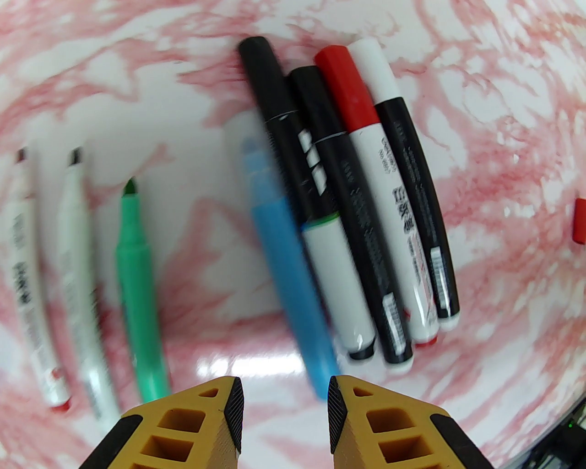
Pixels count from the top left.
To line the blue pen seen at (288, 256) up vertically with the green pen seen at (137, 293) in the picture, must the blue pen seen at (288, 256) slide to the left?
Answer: yes
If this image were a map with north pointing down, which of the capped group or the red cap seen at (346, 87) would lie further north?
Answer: the capped group
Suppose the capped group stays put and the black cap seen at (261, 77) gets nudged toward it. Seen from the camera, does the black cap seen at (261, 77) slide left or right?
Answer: right
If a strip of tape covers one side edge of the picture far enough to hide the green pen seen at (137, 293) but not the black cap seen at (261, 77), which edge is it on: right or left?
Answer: left
